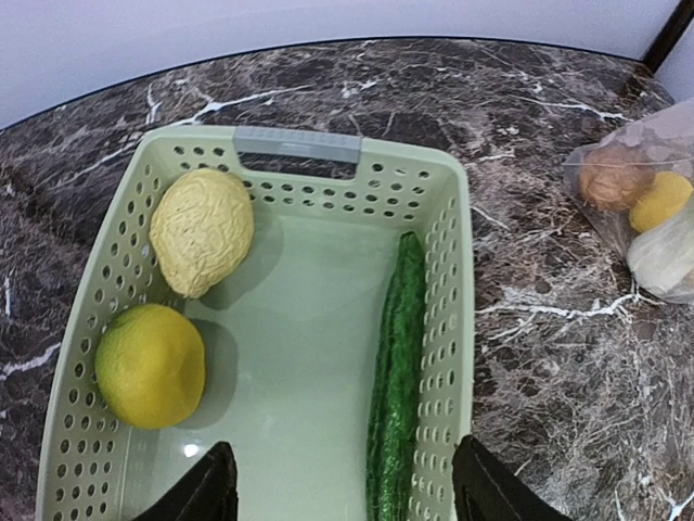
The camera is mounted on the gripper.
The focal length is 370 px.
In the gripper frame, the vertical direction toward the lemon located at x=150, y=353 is down.
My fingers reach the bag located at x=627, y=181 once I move 10.3 inches right, 1.8 inches up and 8.3 inches forward.
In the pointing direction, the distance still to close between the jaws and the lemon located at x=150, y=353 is 3.0 inches.
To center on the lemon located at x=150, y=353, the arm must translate left.
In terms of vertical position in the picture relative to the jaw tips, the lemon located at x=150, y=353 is further up.
